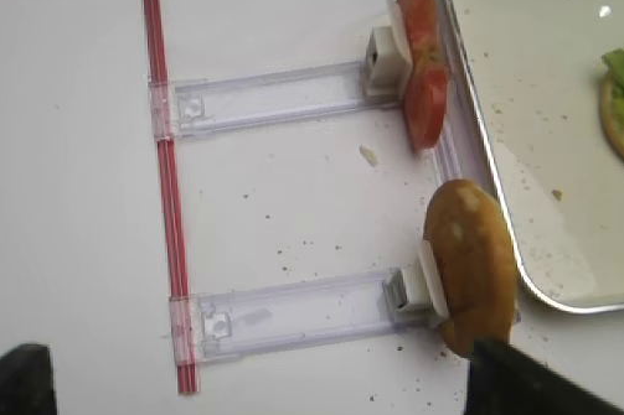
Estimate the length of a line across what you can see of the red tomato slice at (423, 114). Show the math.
Physical size ≈ 4.6 cm
Edges: (421, 149), (427, 64)
Size in the image = √((427 - 421)² + (149 - 64)²) = 85 px
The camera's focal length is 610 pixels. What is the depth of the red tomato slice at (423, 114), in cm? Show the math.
Distance from the camera = focal length × physical size / size in the image = 610 × 4.6 / 85 = 33.0 cm
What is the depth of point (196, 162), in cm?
37.3
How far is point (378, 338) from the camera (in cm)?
33.8
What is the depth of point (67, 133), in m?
0.38
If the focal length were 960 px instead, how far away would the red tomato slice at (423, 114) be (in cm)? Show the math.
Distance from the camera = focal length × physical size / size in the image = 960 × 4.6 / 85 = 52.0 cm
